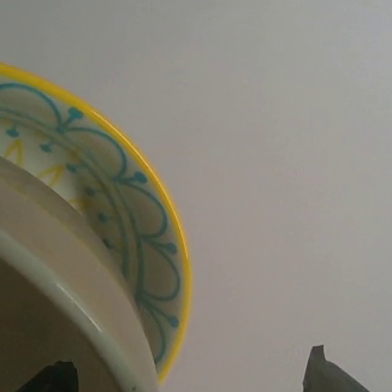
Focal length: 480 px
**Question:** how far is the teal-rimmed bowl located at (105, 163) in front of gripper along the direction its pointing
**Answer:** 0.053 meters

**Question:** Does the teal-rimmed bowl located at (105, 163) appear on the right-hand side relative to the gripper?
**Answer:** no

